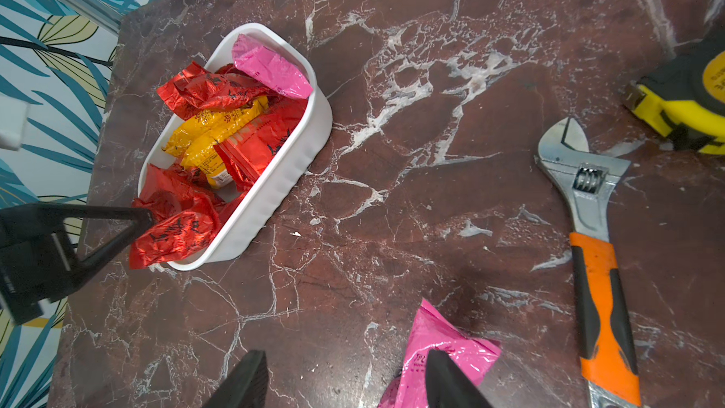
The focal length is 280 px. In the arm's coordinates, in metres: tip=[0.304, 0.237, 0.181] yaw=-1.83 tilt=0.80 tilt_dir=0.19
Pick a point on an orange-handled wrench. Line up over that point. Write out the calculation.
Orange-handled wrench: pixel (586, 175)
Going straight down, the gripper lands at: (409, 321)
Error right in the picture ~ 0.126 m
Error up in the picture ~ 0.099 m
Picture right, in the arm's axes = (cos(yaw), sin(yaw)) = (cos(-1.83), sin(-1.83)) = (-0.256, -0.967)
Picture up, in the arm's axes = (-sin(yaw), cos(yaw)) = (0.967, -0.256)
Move = error right * picture right + error up * picture up = 0.126 * (-0.256, -0.967) + 0.099 * (0.967, -0.256) = (0.063, -0.147) m
Goal = tip + move = (0.304, 0.237) + (0.063, -0.147) = (0.367, 0.090) m
Distance to move = sqrt(0.063**2 + (-0.147)**2) = 0.160 m
Lined up already (within 0.02 m)? 0.160 >= 0.02, so no
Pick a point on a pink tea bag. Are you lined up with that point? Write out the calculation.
Pink tea bag: pixel (256, 60)
Going straight down, the gripper lands at: (409, 321)
Error right in the picture ~ -0.104 m
Error up in the picture ~ 0.188 m
Picture right, in the arm's axes = (cos(yaw), sin(yaw)) = (cos(-1.83), sin(-1.83)) = (-0.256, -0.967)
Picture up, in the arm's axes = (-sin(yaw), cos(yaw)) = (0.967, -0.256)
Move = error right * picture right + error up * picture up = -0.104 * (-0.256, -0.967) + 0.188 * (0.967, -0.256) = (0.208, 0.052) m
Goal = tip + move = (0.304, 0.237) + (0.208, 0.052) = (0.512, 0.289) m
Distance to move = sqrt(0.208**2 + 0.052**2) = 0.214 m
Lined up (within 0.02 m)? 0.214 >= 0.02, so no
